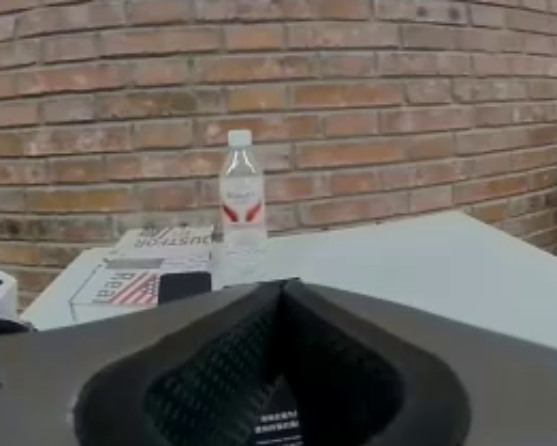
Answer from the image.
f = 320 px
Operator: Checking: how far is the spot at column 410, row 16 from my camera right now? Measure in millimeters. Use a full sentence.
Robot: From the lens, the spot at column 410, row 16 is about 548 mm away.
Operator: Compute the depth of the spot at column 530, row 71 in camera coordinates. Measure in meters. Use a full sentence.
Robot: The spot at column 530, row 71 has a depth from the camera of 0.629 m.
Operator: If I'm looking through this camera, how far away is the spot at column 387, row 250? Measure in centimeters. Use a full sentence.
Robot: The distance from the camera to the spot at column 387, row 250 is 58.0 cm.
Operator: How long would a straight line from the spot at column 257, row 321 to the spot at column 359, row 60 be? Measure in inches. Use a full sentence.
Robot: Measured in 3D, the distance from the spot at column 257, row 321 to the spot at column 359, row 60 is 23.7 in.
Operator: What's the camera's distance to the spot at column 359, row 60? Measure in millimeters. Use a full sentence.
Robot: The camera is separated from the spot at column 359, row 60 by 569 mm.
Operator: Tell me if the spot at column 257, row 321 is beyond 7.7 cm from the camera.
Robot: Yes.
